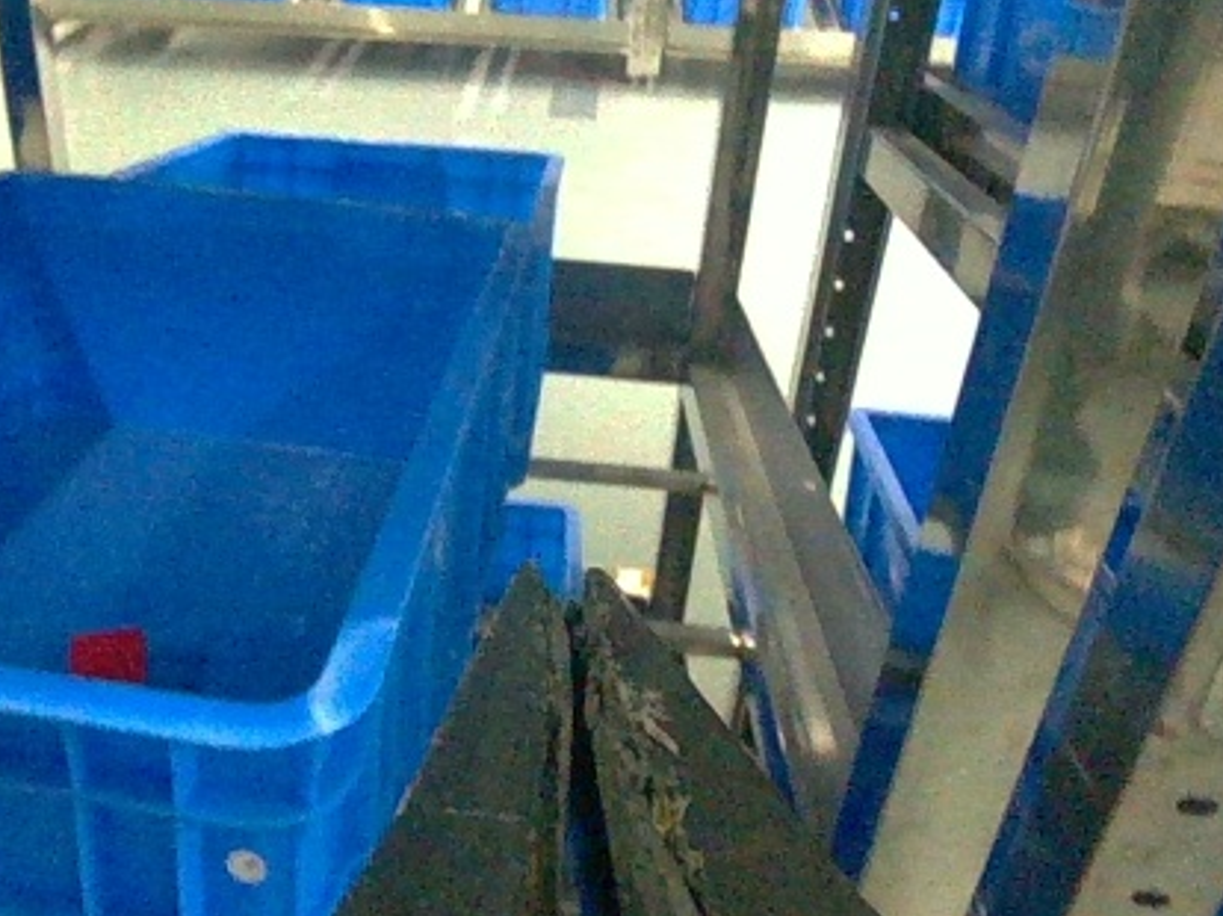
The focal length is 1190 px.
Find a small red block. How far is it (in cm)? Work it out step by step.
Location: (110, 651)
Opposite edges: (69, 655), (146, 655)
Apparent span = 146 - 69 = 77 px
True span ≈ 3.2 cm
Distance = focal length · true span / apparent span = 1190 · 3.2 / 77 = 49.5 cm
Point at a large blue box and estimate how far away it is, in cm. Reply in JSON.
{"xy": [373, 571], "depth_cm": 33.1}
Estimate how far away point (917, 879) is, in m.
0.40
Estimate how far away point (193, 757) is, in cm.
27.5
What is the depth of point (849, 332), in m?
1.05
